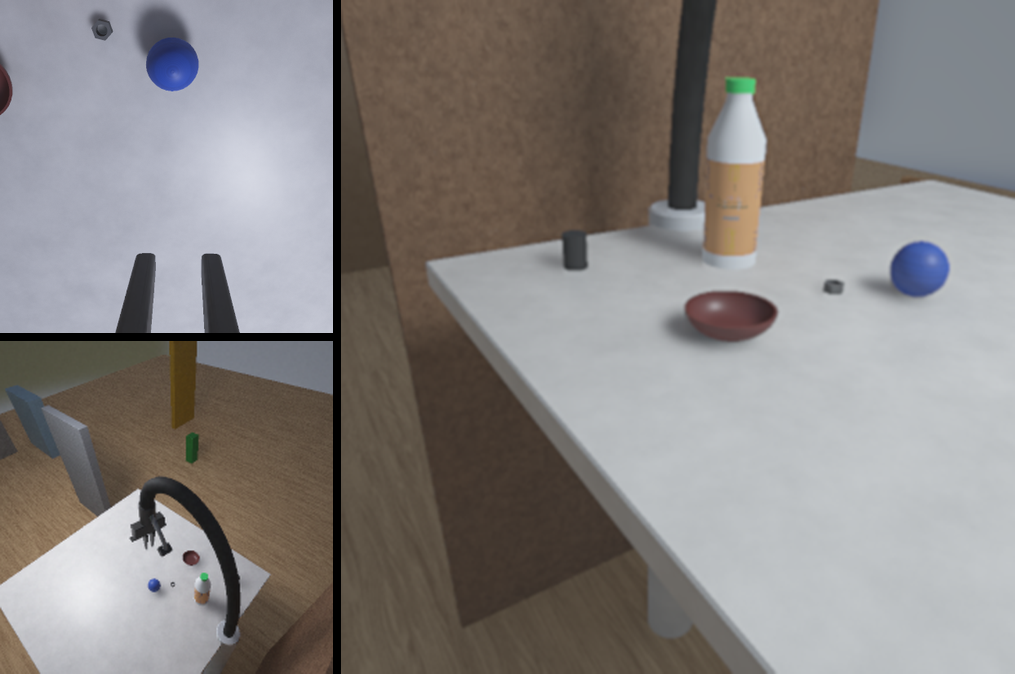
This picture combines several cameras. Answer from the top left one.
Looking down the gripper's axis, the fingertips are behind the ball by 10.5 inches.
The along-axis distance from the fingertips to the nut works out to 12.3 inches.
The lateral correction needed for the nut is to the left.
To point right at the ball, I need to shift 0.3 inches to the left and 0.6 inches up.
